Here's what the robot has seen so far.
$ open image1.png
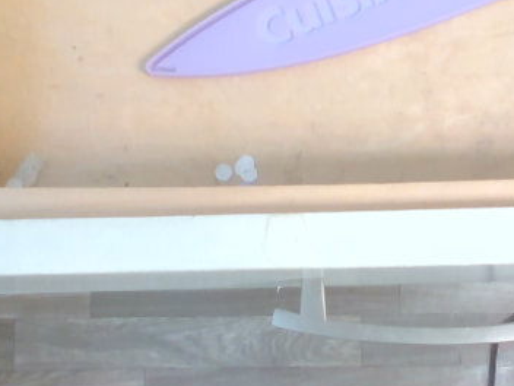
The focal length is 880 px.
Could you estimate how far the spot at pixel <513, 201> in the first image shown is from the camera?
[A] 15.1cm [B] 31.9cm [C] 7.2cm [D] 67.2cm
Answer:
B
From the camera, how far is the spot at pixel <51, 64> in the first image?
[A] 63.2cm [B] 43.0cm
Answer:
B
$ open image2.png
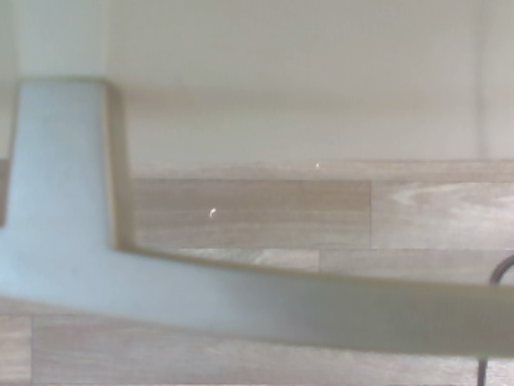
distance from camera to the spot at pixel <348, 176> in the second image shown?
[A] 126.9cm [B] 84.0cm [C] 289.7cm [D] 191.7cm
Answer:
B
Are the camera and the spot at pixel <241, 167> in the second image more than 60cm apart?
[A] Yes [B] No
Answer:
A
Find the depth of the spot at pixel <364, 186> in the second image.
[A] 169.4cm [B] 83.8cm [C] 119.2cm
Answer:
B
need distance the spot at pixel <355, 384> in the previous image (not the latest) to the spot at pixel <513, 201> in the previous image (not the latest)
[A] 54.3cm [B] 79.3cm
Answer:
B
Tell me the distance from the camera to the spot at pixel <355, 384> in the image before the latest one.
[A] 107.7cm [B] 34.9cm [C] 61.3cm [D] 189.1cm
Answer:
A
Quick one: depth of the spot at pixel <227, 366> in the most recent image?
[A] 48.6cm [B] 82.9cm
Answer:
B
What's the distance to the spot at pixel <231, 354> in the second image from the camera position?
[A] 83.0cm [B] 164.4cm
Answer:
A
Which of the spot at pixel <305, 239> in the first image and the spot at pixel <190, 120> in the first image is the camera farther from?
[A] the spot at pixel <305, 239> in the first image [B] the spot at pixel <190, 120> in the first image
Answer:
B
